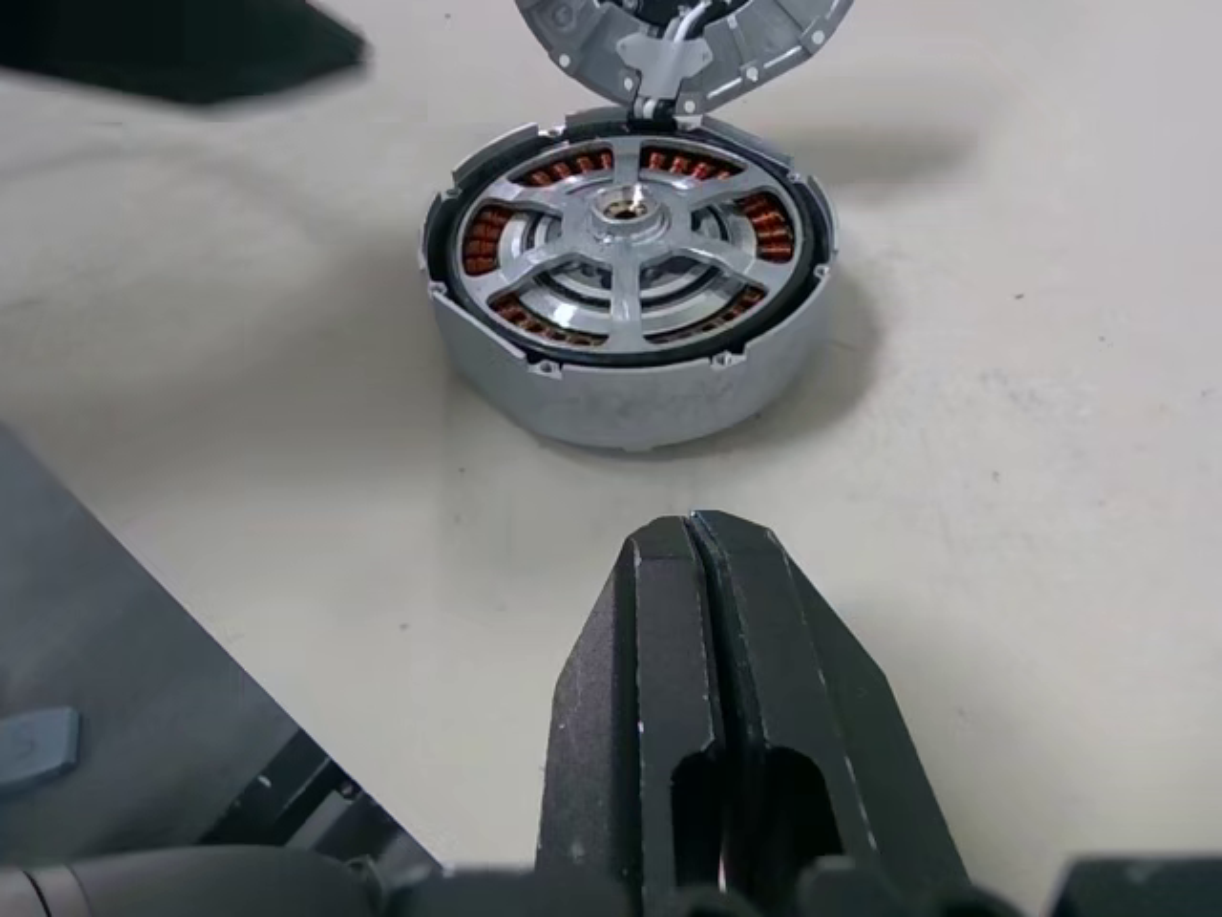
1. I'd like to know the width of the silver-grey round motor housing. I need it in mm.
Approximately 88 millimetres.
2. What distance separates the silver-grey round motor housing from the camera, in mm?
Around 168 millimetres.
